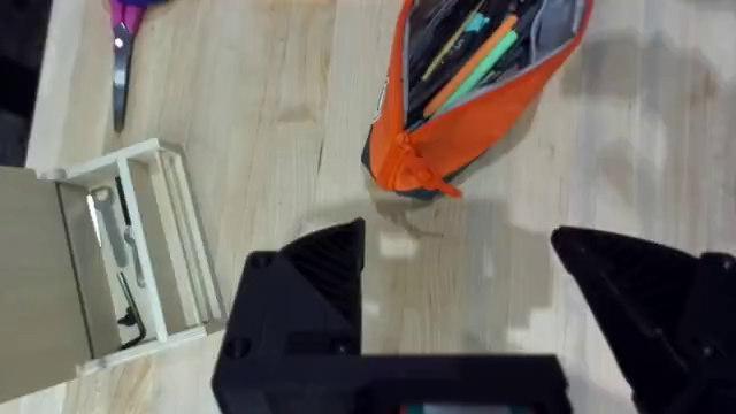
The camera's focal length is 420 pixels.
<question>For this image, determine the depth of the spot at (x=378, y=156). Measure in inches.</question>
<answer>Close to 13.5 in.</answer>
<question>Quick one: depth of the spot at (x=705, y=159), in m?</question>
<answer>I'd say 0.361 m.</answer>
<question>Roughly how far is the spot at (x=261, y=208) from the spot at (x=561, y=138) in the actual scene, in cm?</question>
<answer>Somewhere around 28.6 cm.</answer>
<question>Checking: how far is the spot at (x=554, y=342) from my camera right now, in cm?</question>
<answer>Its depth is about 35.7 cm.</answer>
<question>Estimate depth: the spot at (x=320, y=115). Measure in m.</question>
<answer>I'd estimate 0.409 m.</answer>
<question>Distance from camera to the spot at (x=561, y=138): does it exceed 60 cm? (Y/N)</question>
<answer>N.</answer>
